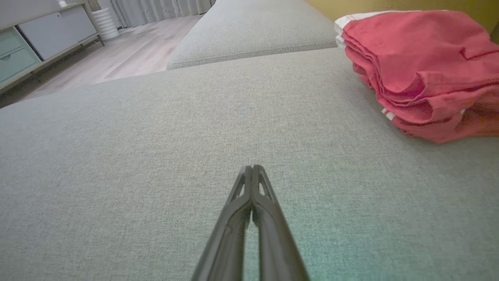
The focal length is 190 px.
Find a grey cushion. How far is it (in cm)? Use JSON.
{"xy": [246, 28], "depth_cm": 58.6}
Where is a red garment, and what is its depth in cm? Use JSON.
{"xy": [423, 54], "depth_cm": 17.3}
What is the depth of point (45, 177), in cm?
20.5
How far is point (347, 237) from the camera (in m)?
0.134
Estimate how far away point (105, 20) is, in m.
2.495
